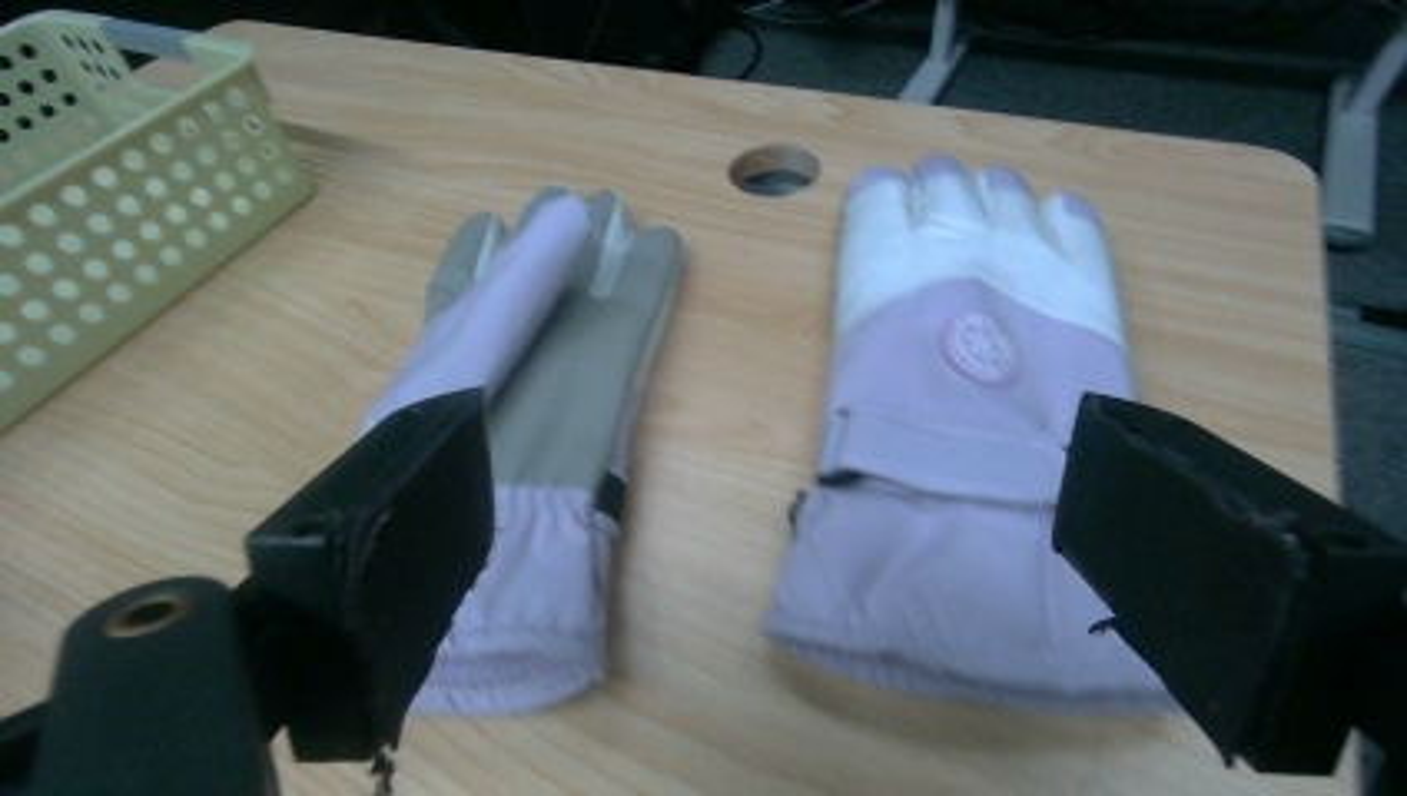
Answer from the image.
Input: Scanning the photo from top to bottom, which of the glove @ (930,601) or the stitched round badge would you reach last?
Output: The glove
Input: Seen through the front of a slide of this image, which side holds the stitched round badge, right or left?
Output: Right
